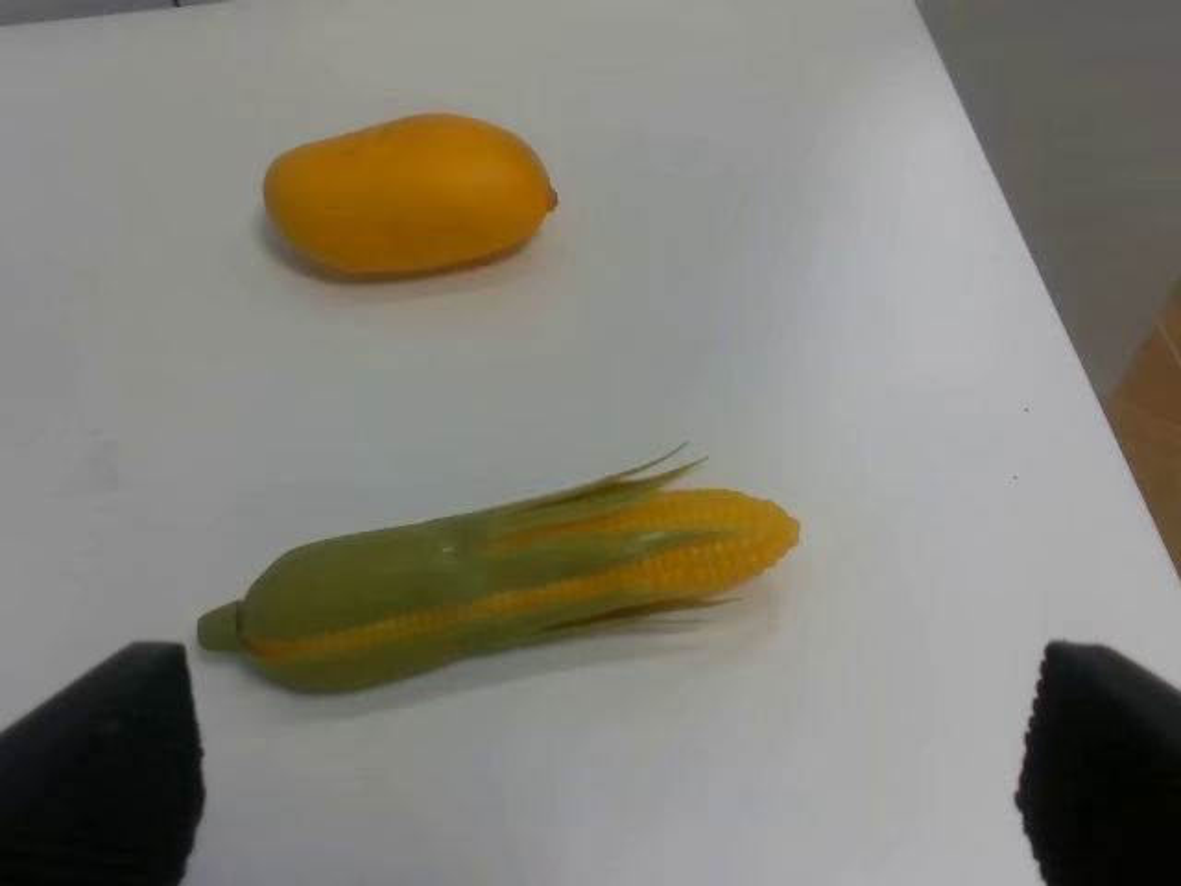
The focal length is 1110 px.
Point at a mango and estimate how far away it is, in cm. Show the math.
Location: (425, 192)
Endpoints: (280, 233), (540, 163)
Span in the image = √((540 - 280)² + (233 - 163)²) = 269 px
Real span ≈ 11.3 cm
Depth = focal length × real span / span in the image = 1110 × 11.3 / 269 = 46.6 cm
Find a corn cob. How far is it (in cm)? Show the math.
Location: (362, 610)
Endpoints: (208, 649), (780, 508)
Span in the image = √((780 - 208)² + (649 - 508)²) = 589 px
Real span ≈ 19.9 cm
Depth = focal length × real span / span in the image = 1110 × 19.9 / 589 = 37.5 cm
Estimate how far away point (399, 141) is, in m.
0.453
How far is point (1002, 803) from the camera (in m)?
0.352
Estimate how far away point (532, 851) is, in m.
0.348
